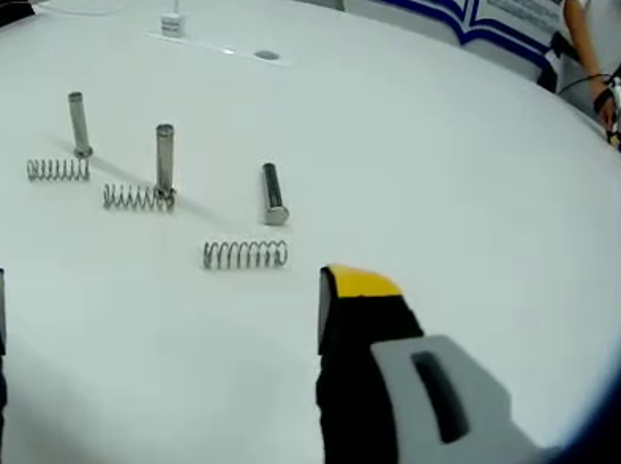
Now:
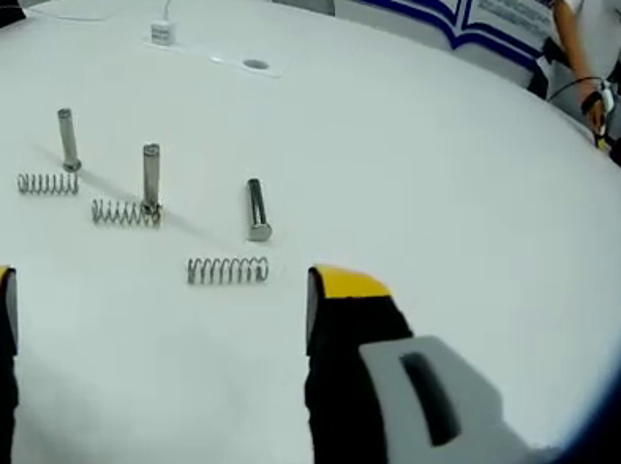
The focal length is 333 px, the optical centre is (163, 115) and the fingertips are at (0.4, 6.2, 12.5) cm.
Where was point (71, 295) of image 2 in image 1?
[80, 282]
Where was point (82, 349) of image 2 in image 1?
[90, 339]
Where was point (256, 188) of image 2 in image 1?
[272, 172]
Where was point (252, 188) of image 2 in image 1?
[267, 172]
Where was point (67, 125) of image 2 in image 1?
[78, 109]
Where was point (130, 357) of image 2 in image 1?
[140, 346]
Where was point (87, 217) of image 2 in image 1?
[99, 202]
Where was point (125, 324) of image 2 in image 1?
[136, 311]
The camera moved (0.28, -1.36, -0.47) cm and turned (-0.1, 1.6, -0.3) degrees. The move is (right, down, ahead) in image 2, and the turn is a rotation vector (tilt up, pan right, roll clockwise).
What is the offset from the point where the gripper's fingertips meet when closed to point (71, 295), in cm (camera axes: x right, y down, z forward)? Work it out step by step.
Same point in image 1: (80, 282)
Lens distortion: too large to triangulate
Depth by eye ≈ 18.0 cm
Right of the camera ≈ -5.7 cm
Down from the camera ≈ 11.3 cm
From the fingertips = (right, down, depth) - fingertips = (-5.7, 11.3, 18.0) - (0.4, 6.2, 12.5) = (-6.1, 5.1, 5.5) cm
Is that point where the fingertips would close? no
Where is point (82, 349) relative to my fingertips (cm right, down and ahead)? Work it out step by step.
Same point in image 1: (90, 339)
Lens distortion: too large to triangulate
Depth by eye ≈ 14.9 cm
Right of the camera ≈ -4.5 cm
Down from the camera ≈ 13.2 cm
From the fingertips = (right, down, depth) - fingertips = (-4.5, 13.2, 14.9) - (0.4, 6.2, 12.5) = (-4.9, 7.0, 2.4) cm
Is that point where the fingertips would close? no
